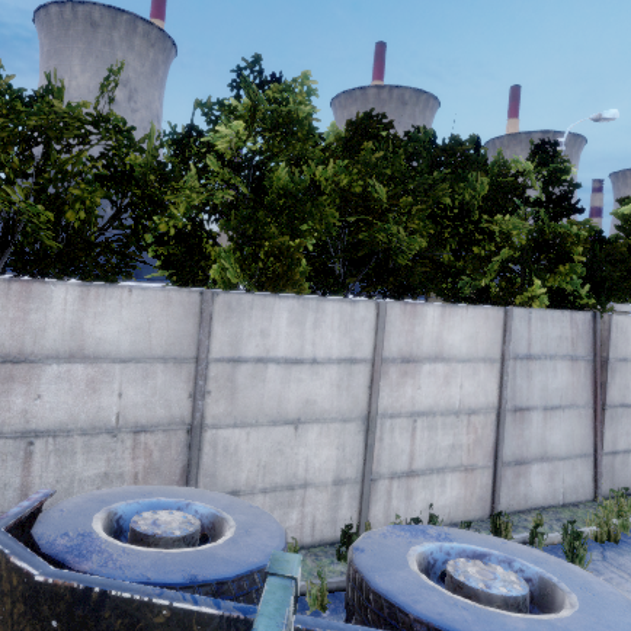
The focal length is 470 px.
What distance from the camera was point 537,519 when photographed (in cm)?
904

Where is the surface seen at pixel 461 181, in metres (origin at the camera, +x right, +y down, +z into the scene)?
(4.01, -3.79, 12.92)

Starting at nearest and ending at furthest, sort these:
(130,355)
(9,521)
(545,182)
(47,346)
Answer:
(9,521), (47,346), (130,355), (545,182)

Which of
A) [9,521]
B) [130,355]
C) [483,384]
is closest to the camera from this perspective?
[9,521]

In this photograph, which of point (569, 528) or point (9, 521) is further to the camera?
point (569, 528)

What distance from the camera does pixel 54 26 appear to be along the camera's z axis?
2650 inches

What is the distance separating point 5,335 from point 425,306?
6058 millimetres

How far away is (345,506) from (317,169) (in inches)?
273

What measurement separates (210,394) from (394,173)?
8220 mm

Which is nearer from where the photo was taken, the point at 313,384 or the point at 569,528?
the point at 313,384

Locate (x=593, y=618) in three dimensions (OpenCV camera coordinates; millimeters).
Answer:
(1106, 1197, 2160)

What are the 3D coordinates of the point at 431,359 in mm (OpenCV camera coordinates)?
(1881, 680, 8089)

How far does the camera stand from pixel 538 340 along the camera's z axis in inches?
374

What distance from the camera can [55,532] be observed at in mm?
2181

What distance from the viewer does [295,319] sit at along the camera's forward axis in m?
6.80

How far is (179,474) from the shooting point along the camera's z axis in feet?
21.0

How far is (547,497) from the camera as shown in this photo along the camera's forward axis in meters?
9.74

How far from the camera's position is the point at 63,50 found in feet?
222

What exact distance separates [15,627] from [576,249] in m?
13.4

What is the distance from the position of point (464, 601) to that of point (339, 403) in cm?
520

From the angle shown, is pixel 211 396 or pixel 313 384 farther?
pixel 313 384

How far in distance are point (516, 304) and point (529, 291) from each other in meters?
0.50

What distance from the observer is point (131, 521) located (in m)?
2.45
